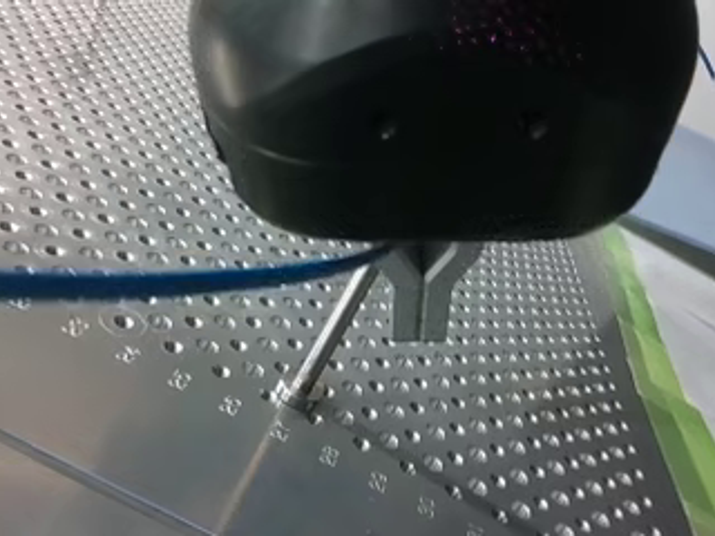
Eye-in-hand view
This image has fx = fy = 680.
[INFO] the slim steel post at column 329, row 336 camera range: 25 cm.
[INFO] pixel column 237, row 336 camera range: 28 cm.
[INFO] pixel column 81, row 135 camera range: 36 cm.
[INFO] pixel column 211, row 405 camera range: 24 cm.
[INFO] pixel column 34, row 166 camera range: 32 cm.
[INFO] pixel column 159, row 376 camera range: 24 cm.
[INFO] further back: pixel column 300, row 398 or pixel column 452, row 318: Pixel column 452, row 318.
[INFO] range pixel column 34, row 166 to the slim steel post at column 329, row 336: 17 cm.
